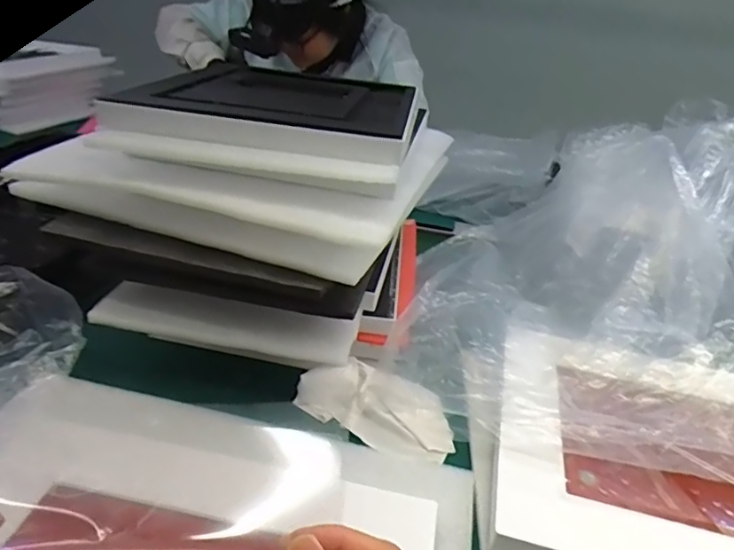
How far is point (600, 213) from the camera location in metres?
0.63

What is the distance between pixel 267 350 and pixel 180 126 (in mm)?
198

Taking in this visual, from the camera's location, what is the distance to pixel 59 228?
460mm

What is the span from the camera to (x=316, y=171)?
426mm

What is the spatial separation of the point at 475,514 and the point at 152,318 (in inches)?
12.20

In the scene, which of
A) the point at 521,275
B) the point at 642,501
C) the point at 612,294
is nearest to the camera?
the point at 642,501

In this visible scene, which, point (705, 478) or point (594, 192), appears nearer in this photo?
point (705, 478)

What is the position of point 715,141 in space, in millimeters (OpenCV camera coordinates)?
(394, -151, 620)

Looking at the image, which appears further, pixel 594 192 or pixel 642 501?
pixel 594 192

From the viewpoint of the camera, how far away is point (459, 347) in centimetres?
51.2

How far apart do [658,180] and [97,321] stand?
22.02 inches

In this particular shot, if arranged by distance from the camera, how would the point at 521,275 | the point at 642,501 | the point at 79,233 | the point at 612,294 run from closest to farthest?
the point at 642,501 → the point at 79,233 → the point at 612,294 → the point at 521,275

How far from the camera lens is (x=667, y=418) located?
421 mm

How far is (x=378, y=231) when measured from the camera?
1.405ft

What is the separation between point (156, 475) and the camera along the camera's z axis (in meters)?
0.38

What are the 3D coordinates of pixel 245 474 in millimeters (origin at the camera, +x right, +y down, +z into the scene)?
(-85, 139, 385)

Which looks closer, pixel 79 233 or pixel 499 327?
pixel 79 233

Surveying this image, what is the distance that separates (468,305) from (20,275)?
0.42 metres

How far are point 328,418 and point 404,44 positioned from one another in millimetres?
906

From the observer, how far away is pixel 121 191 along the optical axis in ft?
1.46

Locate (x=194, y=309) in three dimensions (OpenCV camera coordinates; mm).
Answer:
(-150, 30, 477)

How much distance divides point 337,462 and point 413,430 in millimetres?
87

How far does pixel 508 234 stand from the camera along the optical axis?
2.318 feet
